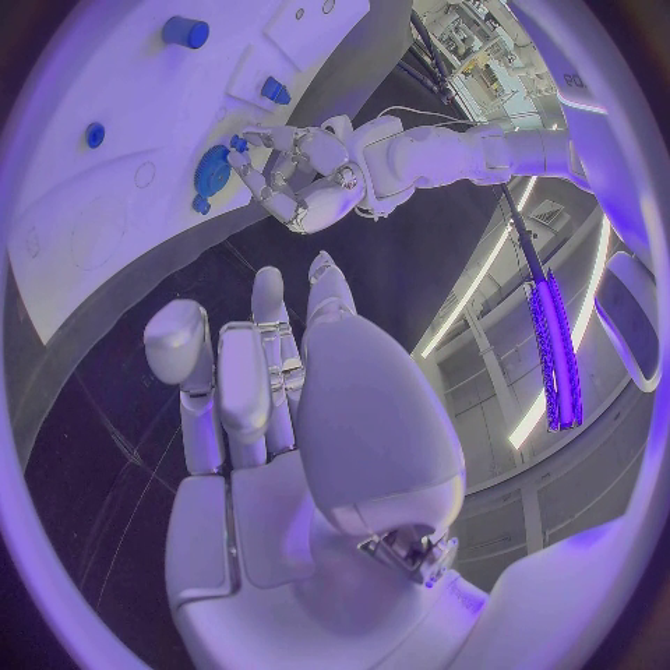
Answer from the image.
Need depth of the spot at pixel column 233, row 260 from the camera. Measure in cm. 79.5 centimeters.
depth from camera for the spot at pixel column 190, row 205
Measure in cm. 19.8 centimeters.
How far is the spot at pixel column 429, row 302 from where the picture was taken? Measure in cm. 110.4 centimeters.
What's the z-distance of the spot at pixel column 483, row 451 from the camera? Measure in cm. 151.6 centimeters.
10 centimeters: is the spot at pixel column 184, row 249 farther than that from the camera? Yes.
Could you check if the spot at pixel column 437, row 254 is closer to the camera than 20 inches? No.
